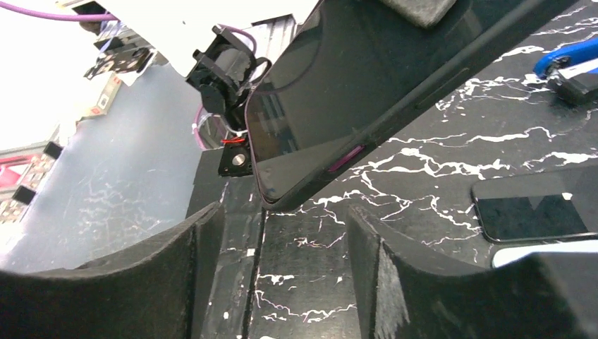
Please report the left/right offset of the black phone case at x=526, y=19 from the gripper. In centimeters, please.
Right: 6.3 centimeters.

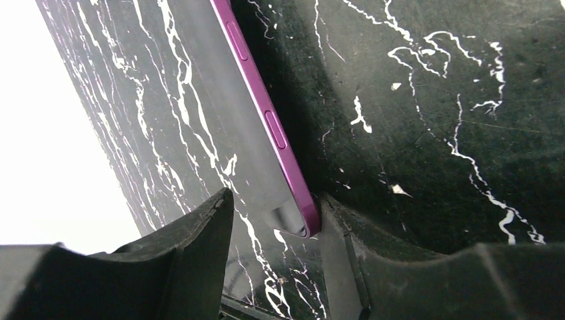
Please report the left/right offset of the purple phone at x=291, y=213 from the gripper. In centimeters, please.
Right: 1.1 centimeters.

